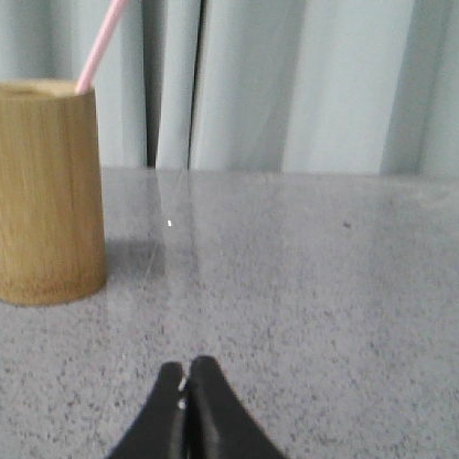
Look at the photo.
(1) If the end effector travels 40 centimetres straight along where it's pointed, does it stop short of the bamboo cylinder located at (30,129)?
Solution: no
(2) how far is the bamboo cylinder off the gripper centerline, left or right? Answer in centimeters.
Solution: left: 9.0
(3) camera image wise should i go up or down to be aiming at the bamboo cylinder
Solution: up
